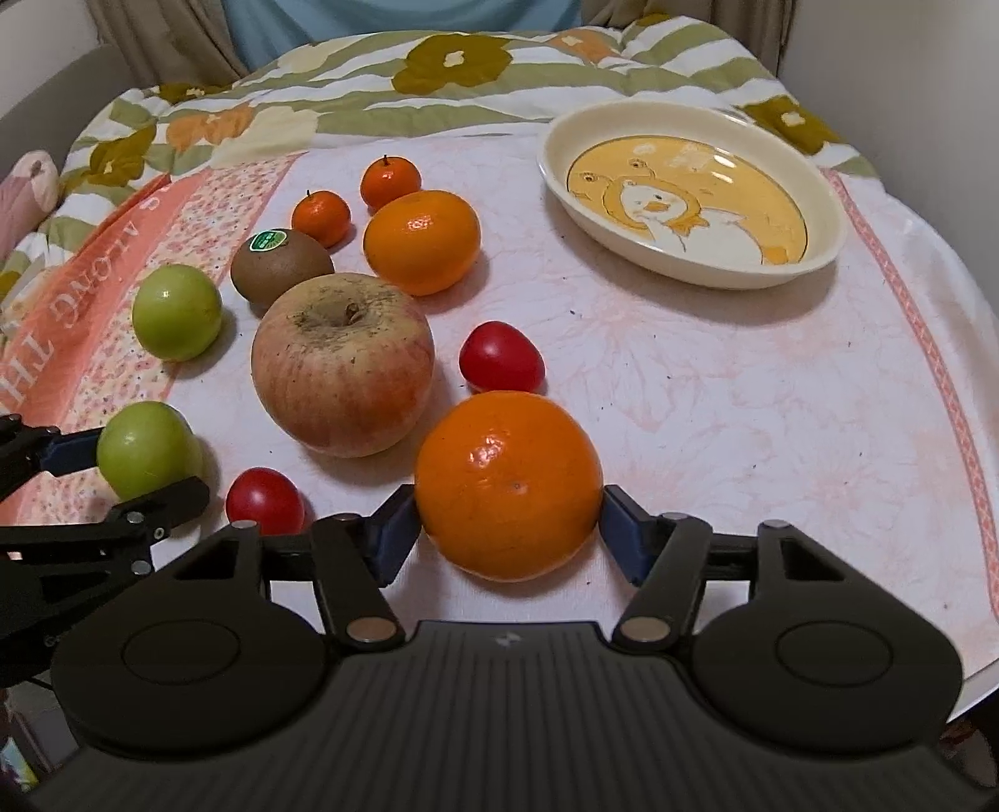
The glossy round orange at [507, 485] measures 2.1 inches across.
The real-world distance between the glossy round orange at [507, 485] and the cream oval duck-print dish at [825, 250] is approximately 8.5 inches.
